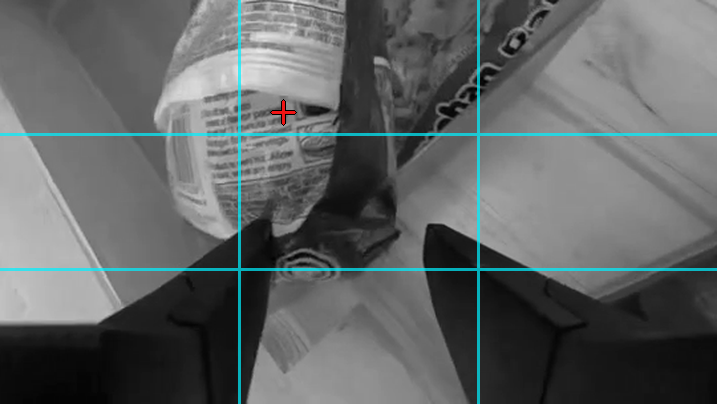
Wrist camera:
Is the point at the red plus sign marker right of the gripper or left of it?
left
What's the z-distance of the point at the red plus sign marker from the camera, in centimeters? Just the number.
9.7
